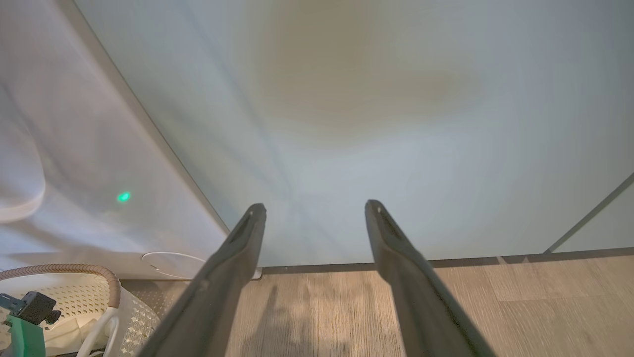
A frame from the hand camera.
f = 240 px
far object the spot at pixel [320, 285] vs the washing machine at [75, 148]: spot at pixel [320, 285]
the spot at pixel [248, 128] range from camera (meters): 0.175
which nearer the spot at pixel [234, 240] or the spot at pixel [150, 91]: spot at pixel [234, 240]
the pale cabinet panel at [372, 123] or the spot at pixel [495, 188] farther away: spot at pixel [495, 188]
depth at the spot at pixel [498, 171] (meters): 0.209
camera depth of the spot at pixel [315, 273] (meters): 0.439
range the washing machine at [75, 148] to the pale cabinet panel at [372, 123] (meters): 0.235
